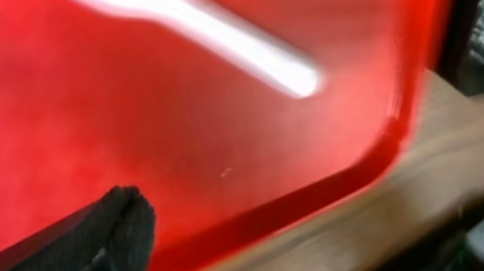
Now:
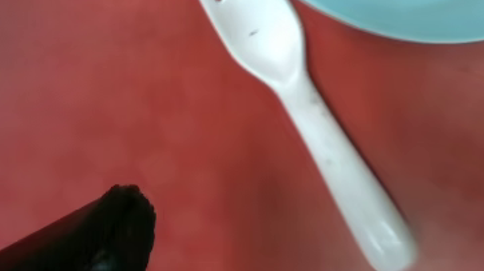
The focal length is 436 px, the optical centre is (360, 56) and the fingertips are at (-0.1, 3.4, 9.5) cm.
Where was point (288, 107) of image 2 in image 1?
[182, 23]
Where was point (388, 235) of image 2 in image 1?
[300, 69]
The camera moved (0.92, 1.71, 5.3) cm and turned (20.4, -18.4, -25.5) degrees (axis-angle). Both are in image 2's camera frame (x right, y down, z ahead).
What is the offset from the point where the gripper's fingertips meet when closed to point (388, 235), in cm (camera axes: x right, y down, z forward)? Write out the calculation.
Same point in image 1: (300, 69)
Lens distortion: small, but the parallax is too slight for a reliable depth
Depth ≈ 17.8 cm
Right of the camera = (x - centre x) · depth / focal length = (388 - 360) · 17.8 / 436 = 1.1 cm
Down from the camera = (y - centre y) · depth / focal length = (235 - 56) · 17.8 / 436 = 7.3 cm
From the fingertips = (right, down, depth) - fingertips = (1.1, 7.3, 17.8) - (-0.1, 3.4, 9.5) = (1.2, 3.9, 8.3) cm
Would the fingertips close on that exact spot? no
